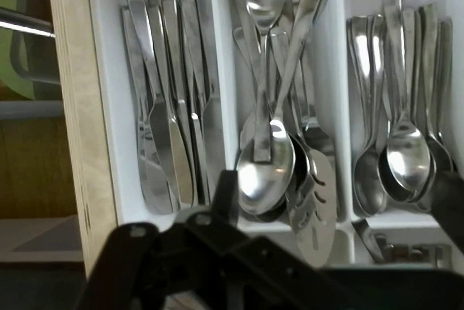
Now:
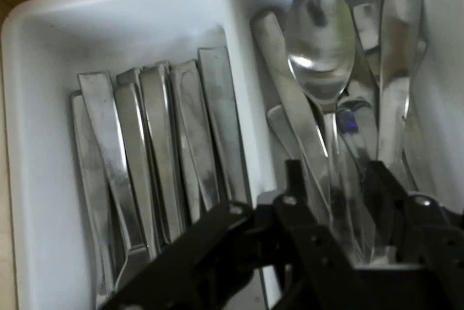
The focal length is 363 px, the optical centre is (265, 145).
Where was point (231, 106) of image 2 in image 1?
[212, 26]
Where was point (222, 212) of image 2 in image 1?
on the gripper
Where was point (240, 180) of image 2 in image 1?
[215, 68]
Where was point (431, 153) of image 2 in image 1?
[317, 64]
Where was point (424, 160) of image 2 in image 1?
[313, 67]
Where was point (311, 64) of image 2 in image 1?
[258, 7]
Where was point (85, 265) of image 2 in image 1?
[132, 105]
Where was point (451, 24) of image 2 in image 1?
out of view
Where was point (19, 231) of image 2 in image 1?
[102, 82]
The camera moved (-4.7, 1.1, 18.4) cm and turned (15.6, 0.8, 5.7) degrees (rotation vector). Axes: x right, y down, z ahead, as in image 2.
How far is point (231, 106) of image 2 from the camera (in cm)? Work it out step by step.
In image 1: (212, 26)
Lens distortion: small
Without the rotation = (212, 26) rotated by (-15.6, -0.8, -5.7) degrees = (203, 134)
Shift in x = 203 − 231 = -28 px
Pixels from centre = 203 − 265 = -62 px
Depth = (focal length × move right − pixels from centre × move ahead) ÷ shift = (363 × (-4.7) − (-62) × 18.4) ÷ (-28) = (-1706.1 − (-1140.8)) ÷ (-28) = -565.3 ÷ (-28) = 20.2 cm
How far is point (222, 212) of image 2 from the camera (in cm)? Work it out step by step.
In image 1: it moves with the camera, so can't triangulate
Depth ≈ 11.6 cm
